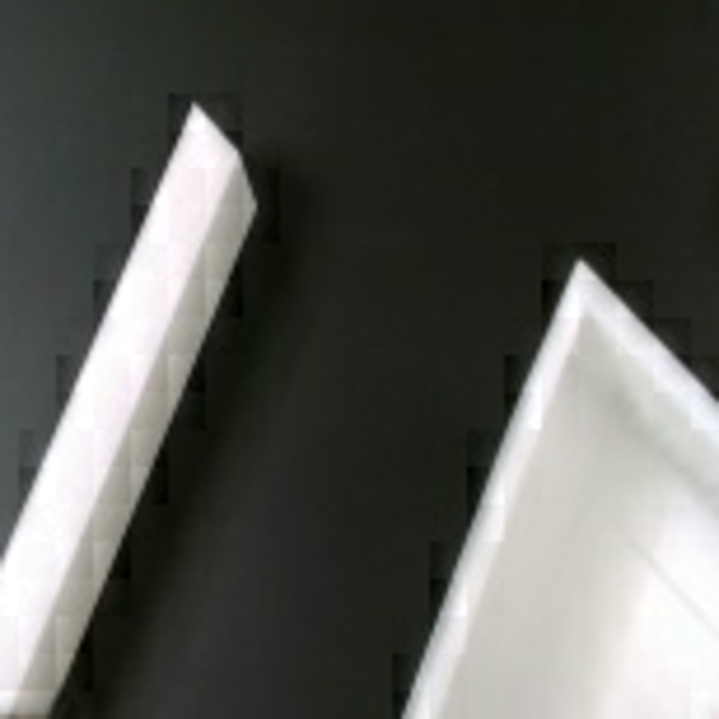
By my estimate, the point at 189,674 is 26.9 centimeters from the camera.
The image puts the point at 483,674 at a depth of 16.8 centimeters.
The actual distance between the point at 189,674 and the point at 221,338 is close to 7.2 centimeters.
Measured from the camera, the point at 343,240 is 28.6 centimeters away.
By my estimate, the point at 413,562 is 26.7 centimeters from the camera.
The distance separating the point at 291,287 and the point at 343,240 is roughly 2.2 centimeters.
The actual distance between the point at 413,562 and the point at 483,674 is close to 10.0 centimeters.
Measured from the camera, the point at 291,287 is 28.5 centimeters away.
